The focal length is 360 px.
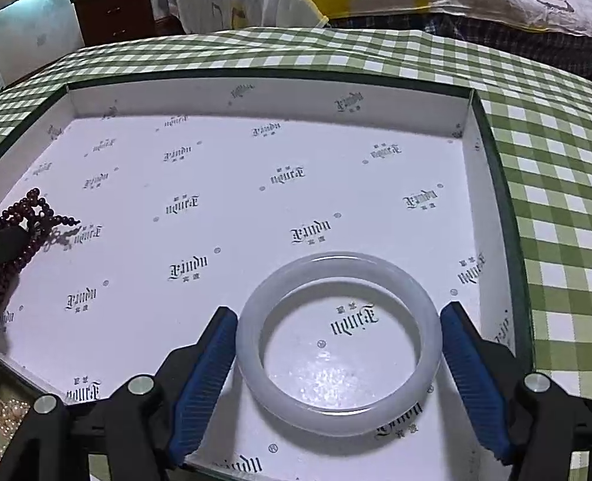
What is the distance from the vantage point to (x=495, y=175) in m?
0.143

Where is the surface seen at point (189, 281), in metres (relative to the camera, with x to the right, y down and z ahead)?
(-0.048, 0.019, 0.157)

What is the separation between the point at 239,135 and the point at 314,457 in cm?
18.9

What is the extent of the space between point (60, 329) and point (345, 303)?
0.448 ft

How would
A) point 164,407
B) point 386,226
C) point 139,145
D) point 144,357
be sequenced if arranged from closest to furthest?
point 164,407
point 144,357
point 386,226
point 139,145

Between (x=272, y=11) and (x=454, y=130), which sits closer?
(x=454, y=130)

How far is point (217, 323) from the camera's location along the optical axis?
0.360 ft

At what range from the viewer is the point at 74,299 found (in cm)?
15.4

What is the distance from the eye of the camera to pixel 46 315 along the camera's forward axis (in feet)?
0.488

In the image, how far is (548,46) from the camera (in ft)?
1.916

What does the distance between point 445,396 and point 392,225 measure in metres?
0.084

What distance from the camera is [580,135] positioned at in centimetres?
20.7

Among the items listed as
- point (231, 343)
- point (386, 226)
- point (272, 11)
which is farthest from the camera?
point (272, 11)

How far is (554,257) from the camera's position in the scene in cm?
14.8

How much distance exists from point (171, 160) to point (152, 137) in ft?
0.122

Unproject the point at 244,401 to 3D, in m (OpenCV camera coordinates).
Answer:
(-0.020, 0.059, 0.122)

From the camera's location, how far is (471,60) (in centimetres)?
34.1

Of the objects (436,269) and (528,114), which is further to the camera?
(528,114)

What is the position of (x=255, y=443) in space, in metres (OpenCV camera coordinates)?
(-0.016, 0.071, 0.111)

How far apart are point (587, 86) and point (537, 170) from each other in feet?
0.942

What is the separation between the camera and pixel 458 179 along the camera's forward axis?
0.184 metres

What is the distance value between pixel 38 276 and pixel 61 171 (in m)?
0.097
